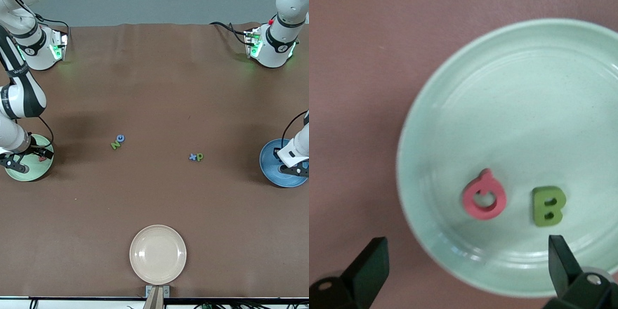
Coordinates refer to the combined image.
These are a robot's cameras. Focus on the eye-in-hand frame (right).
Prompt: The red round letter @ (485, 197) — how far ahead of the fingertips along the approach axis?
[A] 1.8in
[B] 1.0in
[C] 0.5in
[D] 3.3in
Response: [A]

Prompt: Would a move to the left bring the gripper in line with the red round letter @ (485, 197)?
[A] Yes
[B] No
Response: [B]

